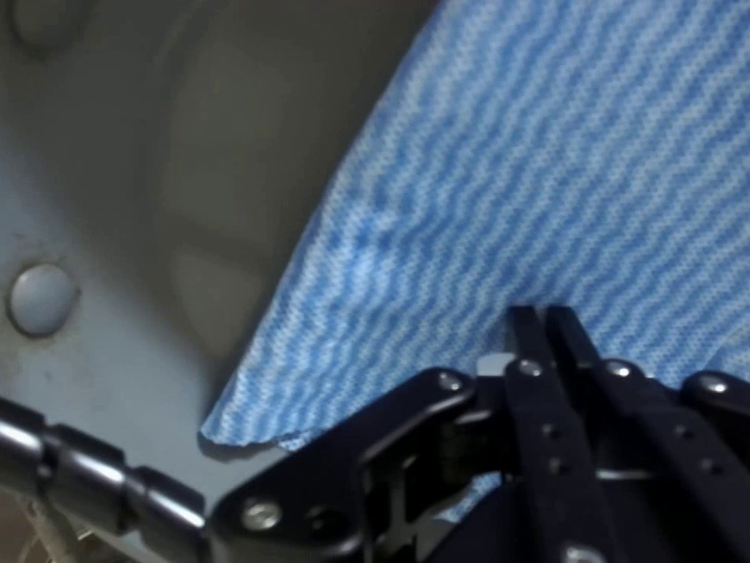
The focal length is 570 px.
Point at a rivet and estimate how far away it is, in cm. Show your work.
Position in the image: (43, 300)
Opposite edges: (19, 332), (62, 268)
Size in pixels = √((62 − 19)² + (332 − 268)²) = 77 px
Real size ≈ 1.5 cm
Depth = focal length × real size ÷ size in pixels = 570 × 1.5 ÷ 77 = 11.1 cm
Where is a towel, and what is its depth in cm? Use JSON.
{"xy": [636, 181], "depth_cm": 14.0}
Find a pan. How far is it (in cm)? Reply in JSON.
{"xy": [105, 187], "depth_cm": 12.8}
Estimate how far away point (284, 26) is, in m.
0.126
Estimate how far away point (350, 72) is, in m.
0.133
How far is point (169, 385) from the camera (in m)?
0.147
